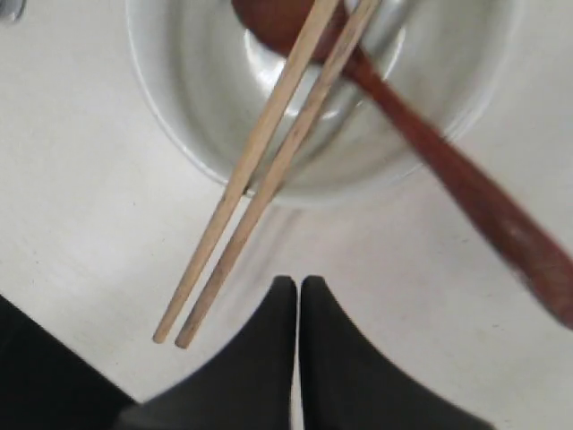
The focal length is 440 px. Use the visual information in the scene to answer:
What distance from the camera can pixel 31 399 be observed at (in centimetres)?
28.9

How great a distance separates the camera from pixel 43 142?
22.7 centimetres

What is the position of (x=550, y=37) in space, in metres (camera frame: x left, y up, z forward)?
(-0.109, 0.066, 0.183)

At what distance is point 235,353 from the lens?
79mm

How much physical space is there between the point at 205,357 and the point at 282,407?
196mm

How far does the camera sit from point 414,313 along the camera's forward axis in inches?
8.64

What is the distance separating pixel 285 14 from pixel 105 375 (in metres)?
0.218

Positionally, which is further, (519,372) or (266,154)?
(519,372)

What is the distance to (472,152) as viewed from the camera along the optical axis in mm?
198

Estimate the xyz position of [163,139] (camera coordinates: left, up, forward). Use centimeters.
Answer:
(6.0, 2.9, 21.8)

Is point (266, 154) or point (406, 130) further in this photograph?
point (266, 154)

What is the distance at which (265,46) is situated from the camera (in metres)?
0.178

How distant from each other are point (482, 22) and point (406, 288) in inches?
4.91

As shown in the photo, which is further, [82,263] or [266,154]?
[82,263]

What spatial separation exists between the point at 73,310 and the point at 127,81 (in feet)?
0.429

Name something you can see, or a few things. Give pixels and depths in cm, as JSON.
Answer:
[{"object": "chopsticks", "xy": [275, 170], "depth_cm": 16.8}]

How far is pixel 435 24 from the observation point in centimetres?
17.4

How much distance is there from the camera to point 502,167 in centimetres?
19.8
